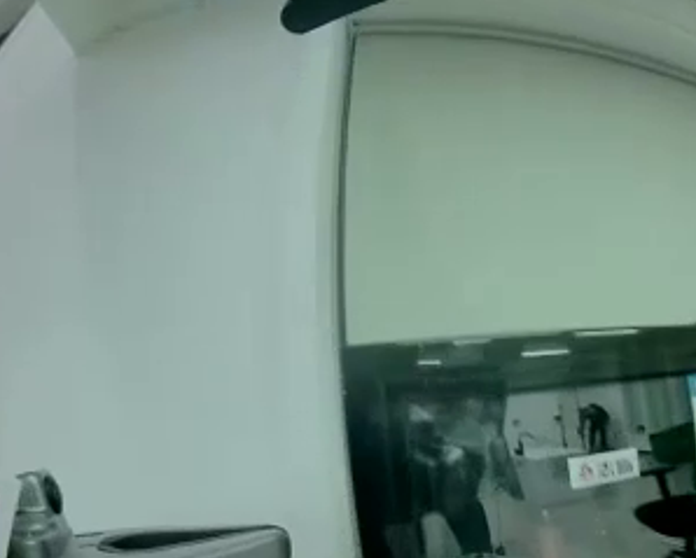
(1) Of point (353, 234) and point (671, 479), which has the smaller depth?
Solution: It's point (671, 479).
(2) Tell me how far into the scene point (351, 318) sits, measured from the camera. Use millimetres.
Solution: Its depth is about 1026 millimeters.
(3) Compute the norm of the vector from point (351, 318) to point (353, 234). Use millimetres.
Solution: Roughly 265 millimeters.
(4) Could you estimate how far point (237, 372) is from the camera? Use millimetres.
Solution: 902 millimeters, roughly.
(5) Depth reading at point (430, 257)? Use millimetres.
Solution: Depth: 1060 millimeters.
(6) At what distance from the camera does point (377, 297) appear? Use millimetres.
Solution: Roughly 1038 millimeters.
